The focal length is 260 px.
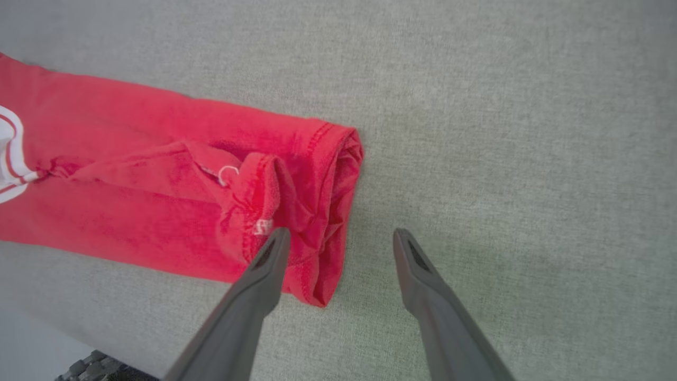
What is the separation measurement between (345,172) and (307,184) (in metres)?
0.027

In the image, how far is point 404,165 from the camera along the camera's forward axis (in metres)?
0.161

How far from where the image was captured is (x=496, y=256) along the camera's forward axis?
0.146m

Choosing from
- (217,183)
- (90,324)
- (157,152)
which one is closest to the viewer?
(217,183)

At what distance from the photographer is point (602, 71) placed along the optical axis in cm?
14.8

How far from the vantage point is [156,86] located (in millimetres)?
212

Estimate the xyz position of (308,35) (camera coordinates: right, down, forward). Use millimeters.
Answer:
(-22, -128, 190)

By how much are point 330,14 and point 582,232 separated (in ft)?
0.709

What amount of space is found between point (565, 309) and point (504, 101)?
0.123m

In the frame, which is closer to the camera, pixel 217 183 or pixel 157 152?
pixel 217 183

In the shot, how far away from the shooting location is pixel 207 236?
0.171 meters

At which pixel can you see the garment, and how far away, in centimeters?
(131, 174), 17.0 centimeters

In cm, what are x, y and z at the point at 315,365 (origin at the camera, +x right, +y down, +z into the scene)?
(-1.5, 9.7, 16.2)

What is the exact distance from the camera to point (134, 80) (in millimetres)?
219

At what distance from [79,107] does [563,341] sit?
375 millimetres

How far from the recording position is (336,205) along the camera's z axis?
153 millimetres

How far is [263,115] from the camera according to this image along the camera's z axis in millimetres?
160
